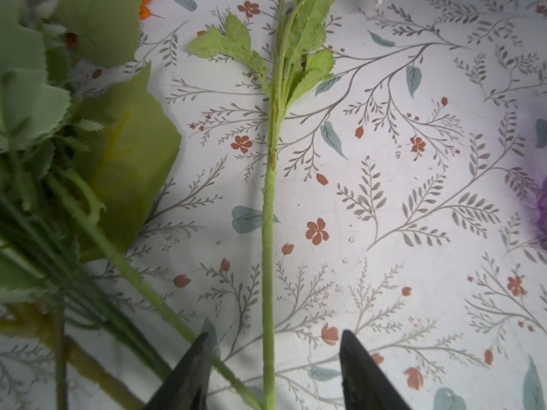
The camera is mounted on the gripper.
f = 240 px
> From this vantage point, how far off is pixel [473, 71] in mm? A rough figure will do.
220 millimetres
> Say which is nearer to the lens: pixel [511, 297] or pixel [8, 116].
pixel [8, 116]
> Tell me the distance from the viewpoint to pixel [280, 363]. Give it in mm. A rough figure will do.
145 millimetres
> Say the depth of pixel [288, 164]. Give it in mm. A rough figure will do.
181 millimetres
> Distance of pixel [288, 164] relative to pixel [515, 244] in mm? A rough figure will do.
174 millimetres
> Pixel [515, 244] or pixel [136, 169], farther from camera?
pixel [515, 244]
